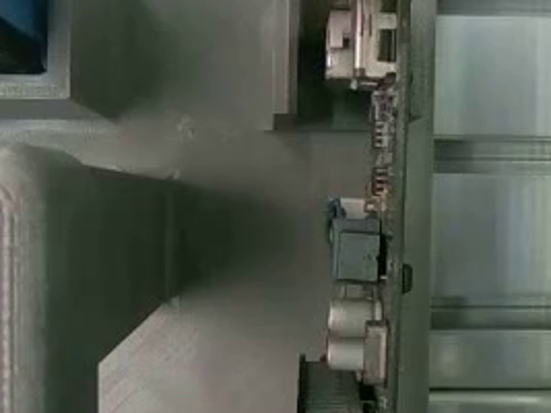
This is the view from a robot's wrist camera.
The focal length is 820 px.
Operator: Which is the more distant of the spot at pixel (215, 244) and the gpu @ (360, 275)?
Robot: spot at pixel (215, 244)
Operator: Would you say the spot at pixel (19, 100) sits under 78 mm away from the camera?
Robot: no
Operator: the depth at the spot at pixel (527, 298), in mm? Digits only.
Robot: 205
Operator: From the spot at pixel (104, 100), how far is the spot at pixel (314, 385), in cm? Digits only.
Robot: 8.4
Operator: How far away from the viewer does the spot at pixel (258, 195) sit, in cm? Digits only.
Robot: 19.9
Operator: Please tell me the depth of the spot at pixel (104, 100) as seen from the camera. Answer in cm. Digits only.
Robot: 18.4
